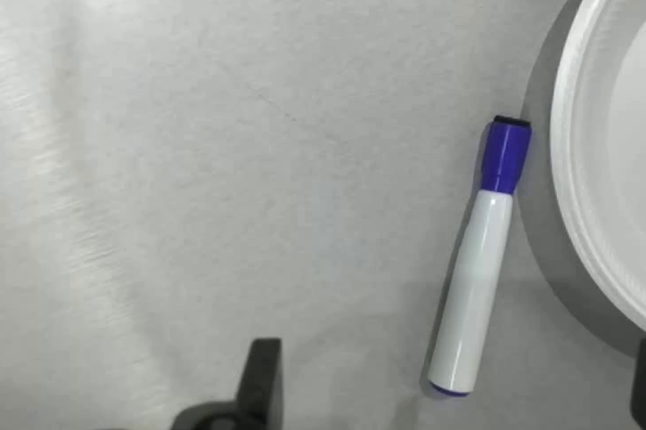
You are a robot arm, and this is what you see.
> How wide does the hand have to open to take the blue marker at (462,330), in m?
0.02 m
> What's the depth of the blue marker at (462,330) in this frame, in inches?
12 in
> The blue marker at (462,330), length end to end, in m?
0.13 m
